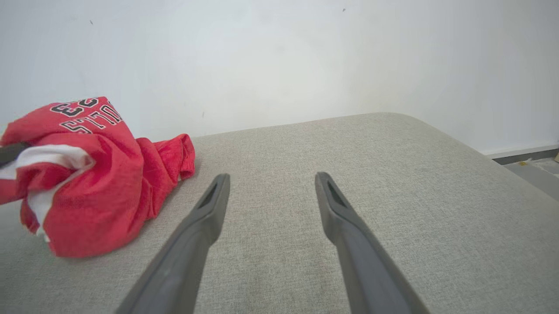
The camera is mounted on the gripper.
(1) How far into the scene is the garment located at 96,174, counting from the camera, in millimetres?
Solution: 186 millimetres
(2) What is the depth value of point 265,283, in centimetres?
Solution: 17.0 centimetres
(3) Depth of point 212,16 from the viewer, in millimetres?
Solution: 466 millimetres
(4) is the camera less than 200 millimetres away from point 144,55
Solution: no
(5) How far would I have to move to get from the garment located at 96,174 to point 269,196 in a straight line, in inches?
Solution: 6.5 inches
